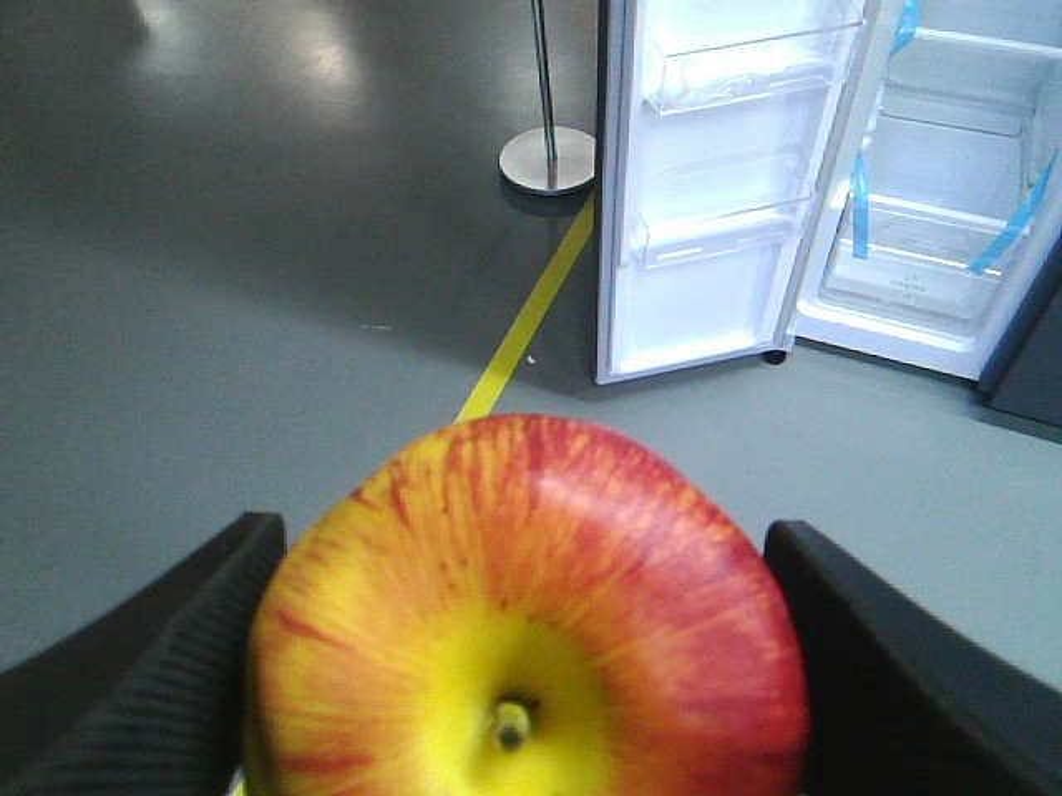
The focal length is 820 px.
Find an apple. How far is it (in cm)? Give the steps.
Pixel: (525, 614)
Opposite edges: (261, 605), (784, 605)
Apparent size = 784 - 261 = 523 px
Actual size ≈ 6.1 cm
Distance from the camera = focal length * actual size / apparent size = 820 * 6.1 / 523 = 9.6 cm
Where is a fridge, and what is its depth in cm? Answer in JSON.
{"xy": [827, 169], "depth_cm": 127.8}
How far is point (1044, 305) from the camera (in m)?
1.33
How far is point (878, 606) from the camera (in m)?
0.09
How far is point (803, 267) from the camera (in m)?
1.45
